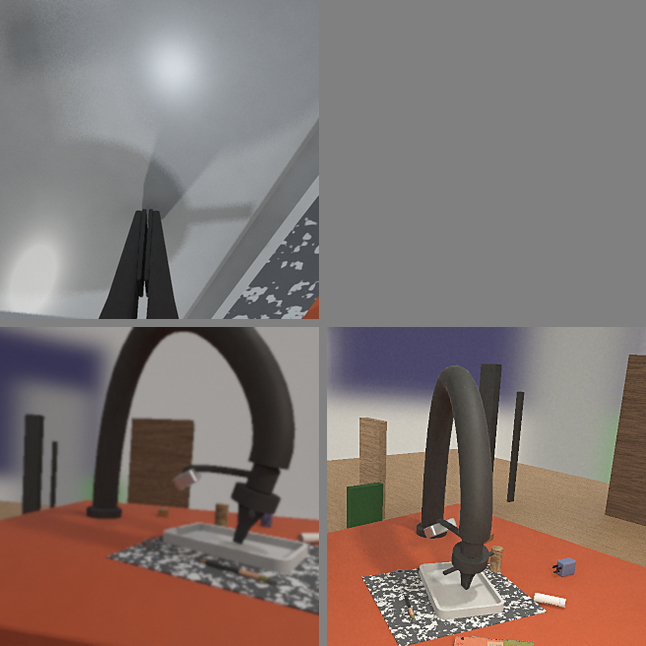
Question: How far does pixel (284, 26) lie from the point of view of this shot? Measure in cm. Leave out the unit.
Answer: 9.4

Question: How far does pixel (269, 166) lie from the point of view of this shot? Measure in cm. Leave out the unit.
Answer: 12.3

Question: Can you tell how far the tray @ (155, 137) is from the camera? Measure in cm. Leave out the unit.
Answer: 11.1

Question: How far from the camera would you say pixel (210, 96) is? Measure in cm. Leave out the unit.
Answer: 10.5

Question: What's the camera depth reading for pixel (162, 37)? Measure in cm. Leave out the unit.
Answer: 9.3

